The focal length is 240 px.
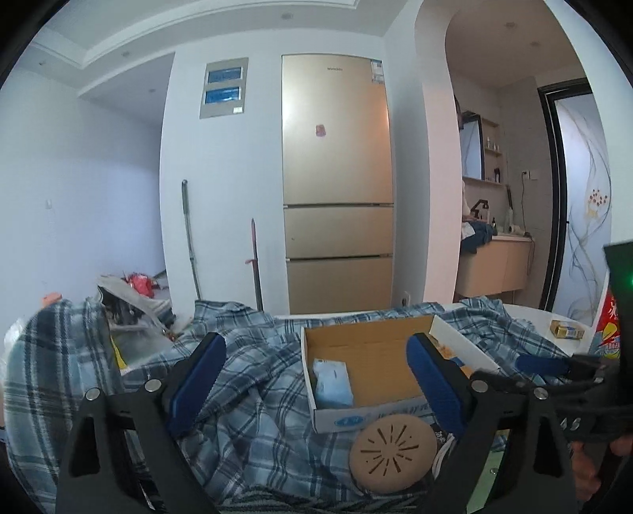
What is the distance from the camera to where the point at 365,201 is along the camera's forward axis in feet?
3.57

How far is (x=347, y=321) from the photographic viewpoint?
0.47m

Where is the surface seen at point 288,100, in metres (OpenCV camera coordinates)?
(-0.130, -0.774, 0.937)

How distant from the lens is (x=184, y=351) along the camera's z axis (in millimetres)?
278

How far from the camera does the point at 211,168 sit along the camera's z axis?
1439mm

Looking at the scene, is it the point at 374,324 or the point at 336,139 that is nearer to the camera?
the point at 374,324

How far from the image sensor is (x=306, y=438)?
0.20 metres

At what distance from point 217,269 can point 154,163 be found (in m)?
2.56

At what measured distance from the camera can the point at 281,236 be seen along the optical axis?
1601mm

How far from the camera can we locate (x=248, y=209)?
5.037 feet

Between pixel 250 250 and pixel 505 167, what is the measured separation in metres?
2.31

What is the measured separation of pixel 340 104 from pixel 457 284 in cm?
129.9

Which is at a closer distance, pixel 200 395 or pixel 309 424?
pixel 200 395

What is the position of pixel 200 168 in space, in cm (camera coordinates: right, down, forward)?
(-79.0, -67.3, 142.9)

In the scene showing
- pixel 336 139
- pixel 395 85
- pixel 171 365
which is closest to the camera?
pixel 171 365

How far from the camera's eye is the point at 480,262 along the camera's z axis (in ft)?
4.21

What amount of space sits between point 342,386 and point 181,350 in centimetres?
21.4

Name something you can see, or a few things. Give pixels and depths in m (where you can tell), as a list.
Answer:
- cardboard box (368, 344): 0.383 m
- small yellow box (567, 329)
- plaid cloth (253, 395): 0.248 m
- bare white table (530, 312)
